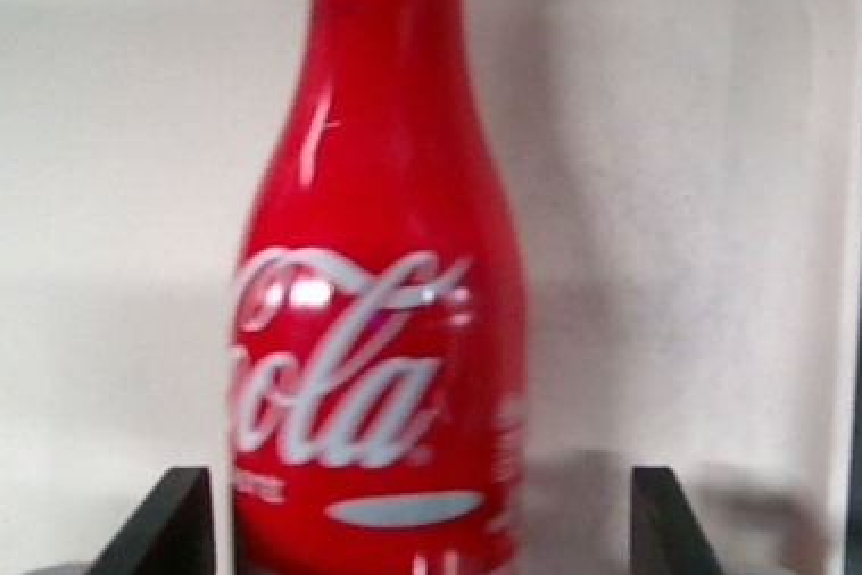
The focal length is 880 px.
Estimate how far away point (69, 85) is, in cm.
21.7
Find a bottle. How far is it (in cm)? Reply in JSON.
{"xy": [376, 389], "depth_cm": 13.0}
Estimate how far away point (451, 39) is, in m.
0.15
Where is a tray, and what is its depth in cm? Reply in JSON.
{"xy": [7, 103], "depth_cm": 22.2}
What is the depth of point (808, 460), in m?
0.16
